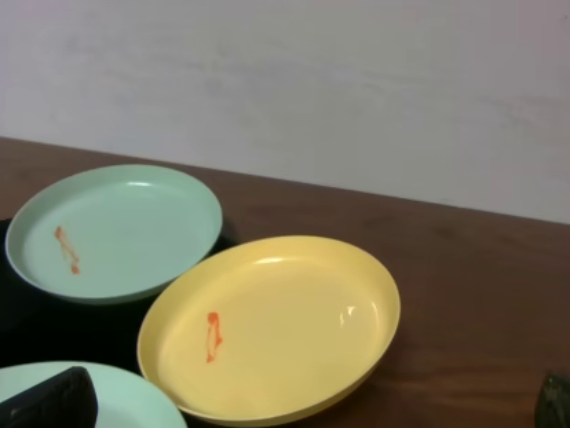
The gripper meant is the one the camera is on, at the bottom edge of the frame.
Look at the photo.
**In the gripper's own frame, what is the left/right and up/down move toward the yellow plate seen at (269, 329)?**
left by 3.1 cm, down by 11.9 cm

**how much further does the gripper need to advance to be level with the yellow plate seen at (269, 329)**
19.9 cm

